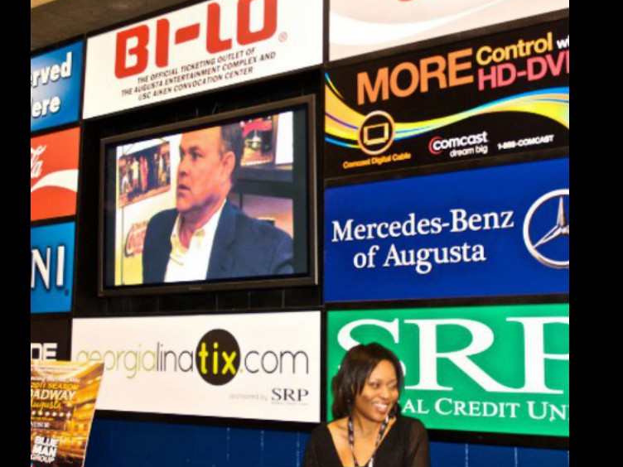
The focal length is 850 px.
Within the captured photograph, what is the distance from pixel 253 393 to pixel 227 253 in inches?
29.3

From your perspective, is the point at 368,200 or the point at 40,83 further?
the point at 40,83

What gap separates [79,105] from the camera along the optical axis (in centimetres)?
522

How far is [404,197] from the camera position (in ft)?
12.4

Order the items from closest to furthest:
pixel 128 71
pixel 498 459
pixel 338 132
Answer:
pixel 498 459 → pixel 338 132 → pixel 128 71

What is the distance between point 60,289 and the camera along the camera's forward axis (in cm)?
512

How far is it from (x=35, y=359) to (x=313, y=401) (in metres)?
1.99

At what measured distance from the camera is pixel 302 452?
13.0 ft

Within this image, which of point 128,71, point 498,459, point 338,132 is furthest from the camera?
point 128,71

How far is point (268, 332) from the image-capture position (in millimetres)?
4191

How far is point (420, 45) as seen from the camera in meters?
3.81

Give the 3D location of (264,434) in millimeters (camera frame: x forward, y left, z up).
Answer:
(4127, 228, -980)

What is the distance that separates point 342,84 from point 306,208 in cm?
62

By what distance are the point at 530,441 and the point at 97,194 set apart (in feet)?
10.0

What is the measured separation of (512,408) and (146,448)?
7.15 feet

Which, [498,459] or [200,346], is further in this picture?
[200,346]

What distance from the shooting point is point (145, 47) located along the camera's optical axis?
490 centimetres

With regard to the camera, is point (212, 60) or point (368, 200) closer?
point (368, 200)

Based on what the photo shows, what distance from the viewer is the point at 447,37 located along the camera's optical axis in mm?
3732

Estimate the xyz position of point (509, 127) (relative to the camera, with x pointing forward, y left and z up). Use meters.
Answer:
(3.51, -0.82, 0.44)

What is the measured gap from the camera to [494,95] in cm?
358

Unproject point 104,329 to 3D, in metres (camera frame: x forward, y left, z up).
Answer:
(4.88, 1.20, -0.55)

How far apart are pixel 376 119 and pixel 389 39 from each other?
379 millimetres
